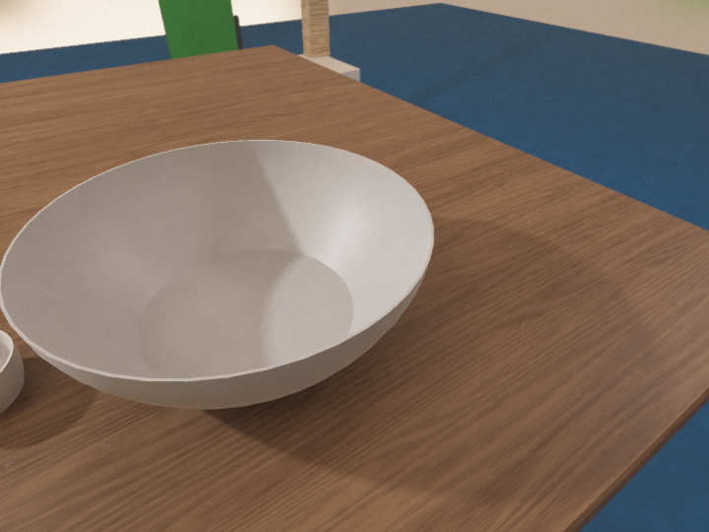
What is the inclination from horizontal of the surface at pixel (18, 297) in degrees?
73 deg

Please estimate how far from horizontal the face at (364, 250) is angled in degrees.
49 deg

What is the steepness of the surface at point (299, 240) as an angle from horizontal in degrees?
45 deg

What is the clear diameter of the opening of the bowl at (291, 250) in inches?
8in

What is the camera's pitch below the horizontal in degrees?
38 deg

